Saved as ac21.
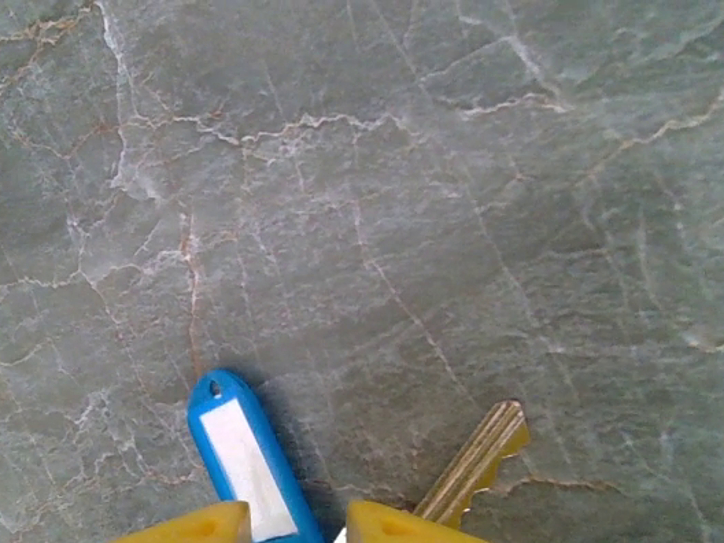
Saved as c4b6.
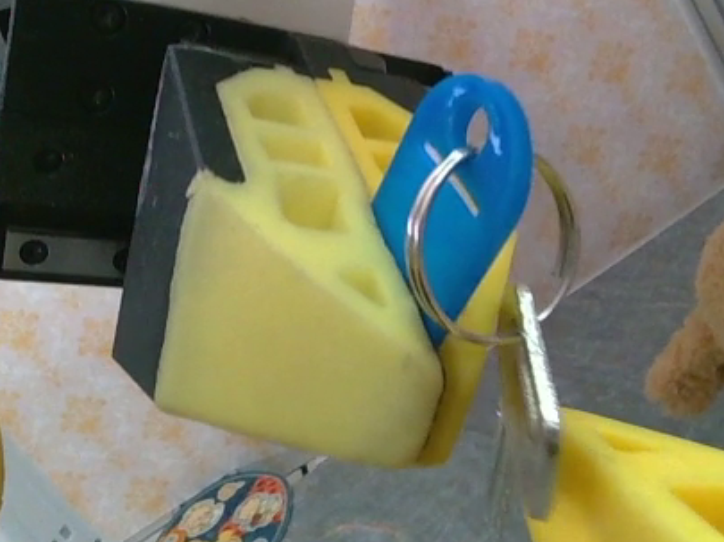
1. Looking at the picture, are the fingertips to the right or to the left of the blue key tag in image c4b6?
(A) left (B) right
A
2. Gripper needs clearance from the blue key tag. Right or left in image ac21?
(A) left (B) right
B
